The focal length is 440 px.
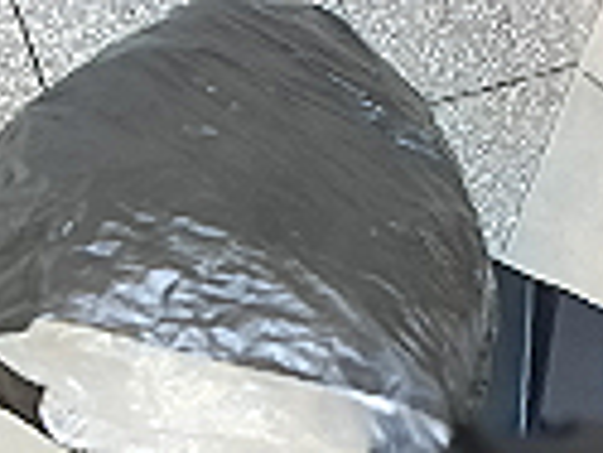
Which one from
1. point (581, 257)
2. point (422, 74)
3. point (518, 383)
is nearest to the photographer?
point (518, 383)

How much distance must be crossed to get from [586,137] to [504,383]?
758 millimetres

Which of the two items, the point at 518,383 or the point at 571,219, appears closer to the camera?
the point at 518,383

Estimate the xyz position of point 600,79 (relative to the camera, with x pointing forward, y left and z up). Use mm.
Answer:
(1081, -771, 380)

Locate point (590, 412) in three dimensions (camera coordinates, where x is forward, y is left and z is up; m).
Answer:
(0.598, -0.412, -0.265)

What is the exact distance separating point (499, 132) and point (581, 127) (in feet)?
0.855

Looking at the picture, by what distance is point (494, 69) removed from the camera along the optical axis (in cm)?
96.3

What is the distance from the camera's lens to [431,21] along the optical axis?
0.893 metres

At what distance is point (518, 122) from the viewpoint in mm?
996

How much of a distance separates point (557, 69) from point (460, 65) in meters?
0.303

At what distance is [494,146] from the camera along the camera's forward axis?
97.3 cm

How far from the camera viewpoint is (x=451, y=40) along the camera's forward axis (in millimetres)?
911

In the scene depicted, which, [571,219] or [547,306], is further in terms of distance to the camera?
[571,219]

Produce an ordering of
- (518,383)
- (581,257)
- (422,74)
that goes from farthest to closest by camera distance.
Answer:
1. (581,257)
2. (422,74)
3. (518,383)

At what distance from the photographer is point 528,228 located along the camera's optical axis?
994mm

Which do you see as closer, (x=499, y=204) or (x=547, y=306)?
(x=547, y=306)

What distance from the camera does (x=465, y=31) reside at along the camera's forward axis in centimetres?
93.8

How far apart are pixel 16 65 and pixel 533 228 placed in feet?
3.426

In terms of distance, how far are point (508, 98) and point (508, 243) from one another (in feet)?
1.105

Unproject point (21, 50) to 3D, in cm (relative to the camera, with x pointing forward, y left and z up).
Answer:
(66.8, 41.0, 25.9)

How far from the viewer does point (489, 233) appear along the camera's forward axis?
93.4 cm

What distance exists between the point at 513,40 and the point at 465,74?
6.93 inches

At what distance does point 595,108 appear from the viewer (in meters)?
1.072
